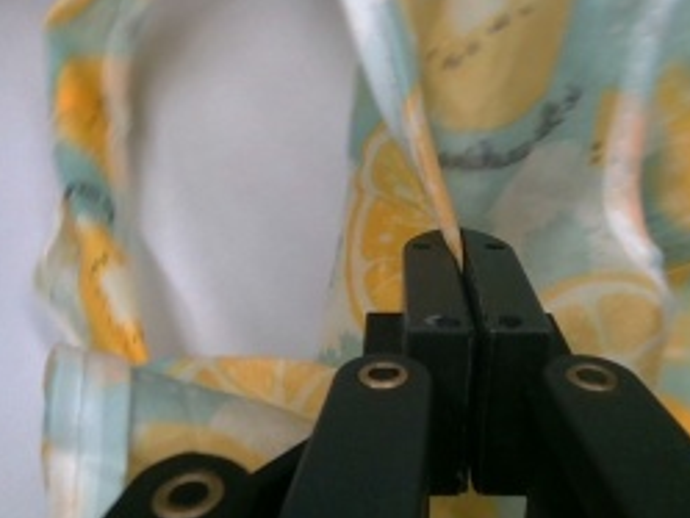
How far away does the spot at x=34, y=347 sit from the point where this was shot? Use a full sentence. Along the camera's viewing axis, the spot at x=34, y=347 is 16.5 cm out.
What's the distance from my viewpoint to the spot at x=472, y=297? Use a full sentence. The range from the camera to the spot at x=472, y=297 is 8.6 cm.
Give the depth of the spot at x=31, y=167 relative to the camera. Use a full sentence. The distance from the camera to the spot at x=31, y=167 is 19.4 cm.
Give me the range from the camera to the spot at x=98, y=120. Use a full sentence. Looking through the camera, the spot at x=98, y=120 is about 19.6 cm away.
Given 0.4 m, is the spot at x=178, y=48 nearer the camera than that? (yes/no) yes
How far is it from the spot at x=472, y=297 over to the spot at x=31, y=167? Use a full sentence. In the real scene, the spot at x=472, y=297 and the spot at x=31, y=167 are separated by 16.2 cm, point to point.
